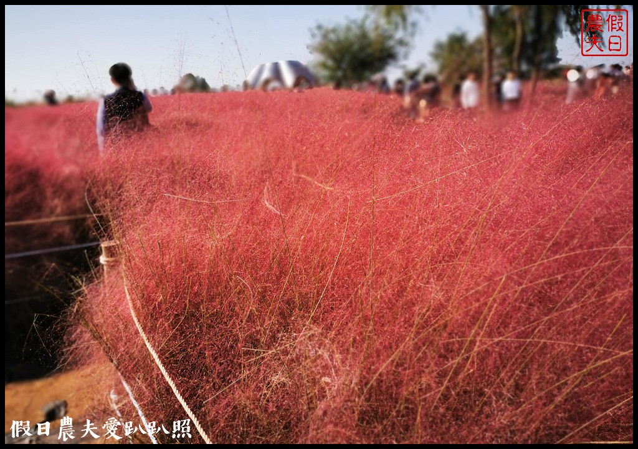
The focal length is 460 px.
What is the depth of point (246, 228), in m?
3.649
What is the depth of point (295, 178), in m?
3.920
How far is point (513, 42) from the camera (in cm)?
343.9
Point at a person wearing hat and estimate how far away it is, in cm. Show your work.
Pixel: (122, 107)
Edge pixels: (102, 153), (130, 67)
Span in the image = sqrt((130 - 102)**2 + (153 - 67)**2) = 90 px
True span ~ 80.0 cm
Distance from the camera = focal length * true span / span in the image = 460 * 80.0 / 90 = 408.9 cm
